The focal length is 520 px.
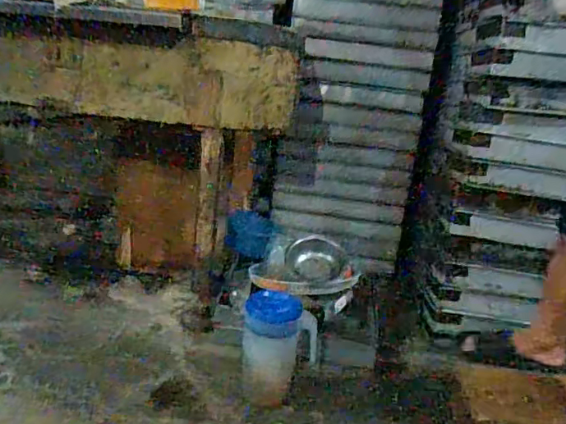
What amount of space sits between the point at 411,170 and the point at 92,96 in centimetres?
96.5

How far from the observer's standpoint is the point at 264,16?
5.198 ft

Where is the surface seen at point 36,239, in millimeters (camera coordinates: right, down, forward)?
(-758, 83, 1582)

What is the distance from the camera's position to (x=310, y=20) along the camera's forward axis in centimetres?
158.6

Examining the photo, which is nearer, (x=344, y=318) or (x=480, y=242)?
(x=480, y=242)

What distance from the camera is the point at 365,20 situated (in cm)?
156.3

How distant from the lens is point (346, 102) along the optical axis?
64.16 inches

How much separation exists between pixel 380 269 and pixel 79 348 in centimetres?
87.5

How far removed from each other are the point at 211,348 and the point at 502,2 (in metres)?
1.139

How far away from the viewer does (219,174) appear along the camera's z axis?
1.398 meters

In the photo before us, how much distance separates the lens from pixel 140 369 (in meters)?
1.348

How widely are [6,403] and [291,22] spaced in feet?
4.203

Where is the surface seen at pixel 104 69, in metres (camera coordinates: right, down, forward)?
(-0.453, -0.363, 1.288)

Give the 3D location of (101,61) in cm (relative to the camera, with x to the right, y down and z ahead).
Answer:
(-45.9, -38.0, 128.1)

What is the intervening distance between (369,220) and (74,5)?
1073 mm

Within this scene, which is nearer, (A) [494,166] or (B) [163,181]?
(A) [494,166]

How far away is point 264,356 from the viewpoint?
118.8cm

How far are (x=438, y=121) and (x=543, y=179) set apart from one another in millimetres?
333

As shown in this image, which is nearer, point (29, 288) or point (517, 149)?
point (517, 149)

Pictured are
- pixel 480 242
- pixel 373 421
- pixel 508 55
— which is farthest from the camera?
pixel 480 242

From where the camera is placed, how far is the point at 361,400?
3.820 feet

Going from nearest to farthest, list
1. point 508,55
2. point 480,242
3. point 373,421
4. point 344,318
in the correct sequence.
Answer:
1. point 373,421
2. point 508,55
3. point 480,242
4. point 344,318

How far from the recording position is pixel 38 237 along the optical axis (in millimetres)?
1586
